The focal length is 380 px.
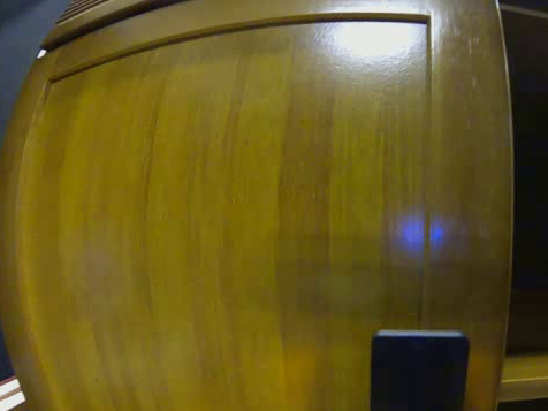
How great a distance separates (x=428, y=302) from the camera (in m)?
0.118

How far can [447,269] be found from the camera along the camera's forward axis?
11.6cm

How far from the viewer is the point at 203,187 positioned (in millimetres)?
151

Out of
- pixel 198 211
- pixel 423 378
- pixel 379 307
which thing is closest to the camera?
pixel 423 378

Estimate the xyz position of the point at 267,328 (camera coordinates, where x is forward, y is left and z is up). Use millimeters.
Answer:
(138, 4, -54)

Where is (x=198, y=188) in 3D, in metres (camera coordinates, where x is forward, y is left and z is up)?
(0.151, 0.031, 0.009)

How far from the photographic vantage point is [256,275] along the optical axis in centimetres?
14.1

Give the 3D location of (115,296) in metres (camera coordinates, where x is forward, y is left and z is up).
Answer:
(0.162, 0.079, -0.042)

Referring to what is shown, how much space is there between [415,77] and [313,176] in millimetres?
59

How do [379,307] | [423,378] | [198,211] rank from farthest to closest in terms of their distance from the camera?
[198,211], [379,307], [423,378]

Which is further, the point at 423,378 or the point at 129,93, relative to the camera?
the point at 129,93

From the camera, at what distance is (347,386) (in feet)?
0.416

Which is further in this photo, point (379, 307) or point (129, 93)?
point (129, 93)

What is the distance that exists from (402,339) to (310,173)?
0.076 meters

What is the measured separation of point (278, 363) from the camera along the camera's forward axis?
136 mm

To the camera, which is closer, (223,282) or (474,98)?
(474,98)

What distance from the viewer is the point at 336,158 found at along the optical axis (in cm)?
13.6

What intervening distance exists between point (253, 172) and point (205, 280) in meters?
0.052

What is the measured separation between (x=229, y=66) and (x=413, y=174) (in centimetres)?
9.7

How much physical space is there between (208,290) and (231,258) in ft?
0.061

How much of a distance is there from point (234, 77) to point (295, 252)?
89 millimetres

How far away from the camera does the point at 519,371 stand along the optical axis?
0.122 meters

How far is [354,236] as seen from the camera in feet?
0.429
